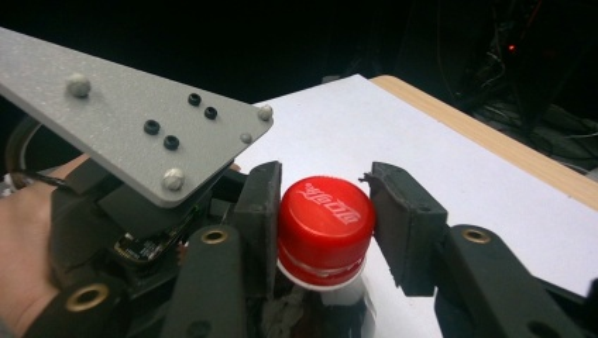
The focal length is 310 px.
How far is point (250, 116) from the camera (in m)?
0.109
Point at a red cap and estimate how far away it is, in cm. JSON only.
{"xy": [325, 218], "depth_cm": 8.8}
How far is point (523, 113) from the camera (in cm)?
166.5
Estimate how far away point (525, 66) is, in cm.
175.7
